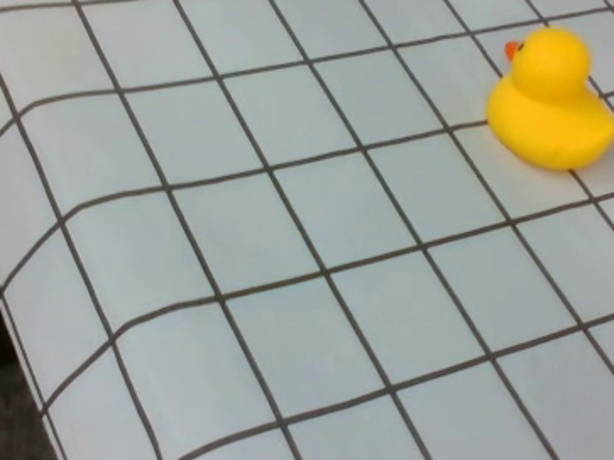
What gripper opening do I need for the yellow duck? About 0.039 m.
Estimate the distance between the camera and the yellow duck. About 0.392 m.
